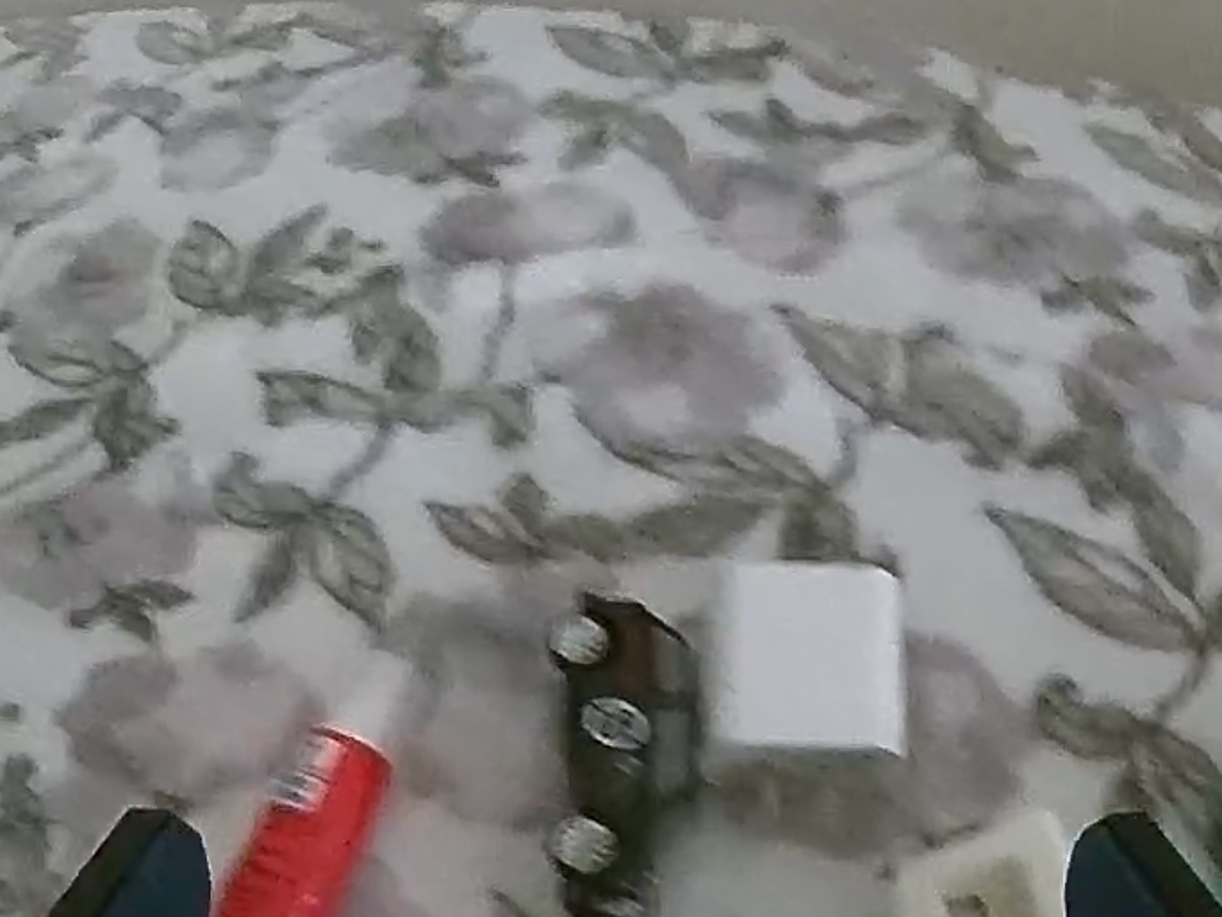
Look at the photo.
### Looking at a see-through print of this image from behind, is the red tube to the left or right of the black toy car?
Right

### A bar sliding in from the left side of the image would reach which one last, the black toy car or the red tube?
The black toy car

